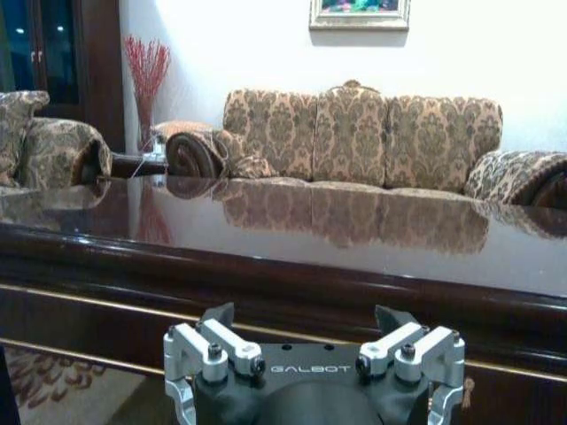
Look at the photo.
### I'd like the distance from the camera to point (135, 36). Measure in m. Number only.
2.75

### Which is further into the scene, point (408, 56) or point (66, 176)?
point (408, 56)

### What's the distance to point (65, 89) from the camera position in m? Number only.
2.48

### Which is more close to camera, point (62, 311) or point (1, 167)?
point (62, 311)

